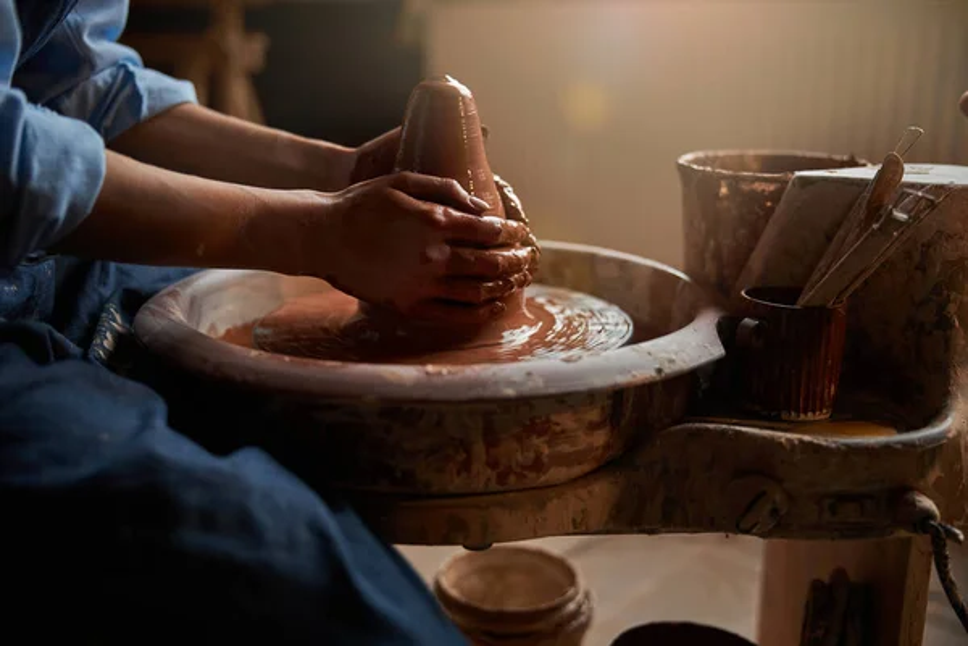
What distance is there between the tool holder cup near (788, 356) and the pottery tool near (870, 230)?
About 12.9 cm.
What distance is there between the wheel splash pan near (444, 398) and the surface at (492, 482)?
About 9.0 cm.
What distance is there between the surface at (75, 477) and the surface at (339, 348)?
About 35.8 cm.
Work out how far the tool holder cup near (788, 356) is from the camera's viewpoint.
About 121.1 cm.
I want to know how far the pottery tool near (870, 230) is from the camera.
About 115.1 cm.
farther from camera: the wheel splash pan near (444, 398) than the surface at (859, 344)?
Nope.
